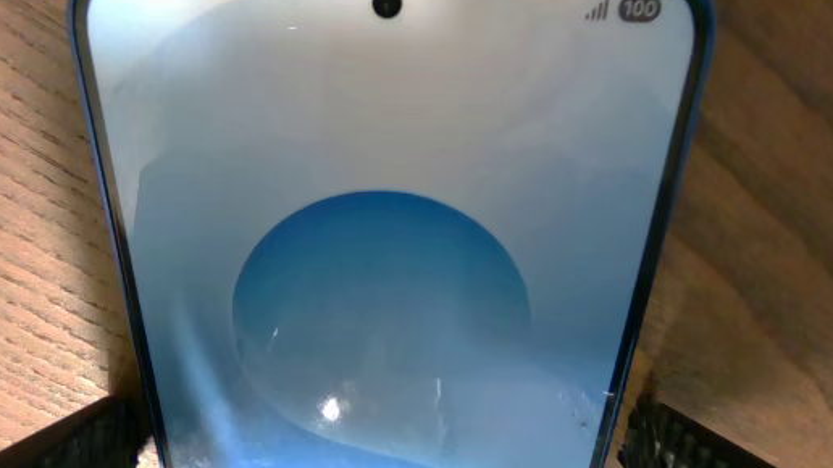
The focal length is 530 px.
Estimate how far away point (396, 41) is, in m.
0.062
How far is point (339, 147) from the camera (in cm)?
6.7
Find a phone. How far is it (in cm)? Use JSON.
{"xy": [393, 121], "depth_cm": 6.6}
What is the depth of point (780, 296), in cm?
8.5
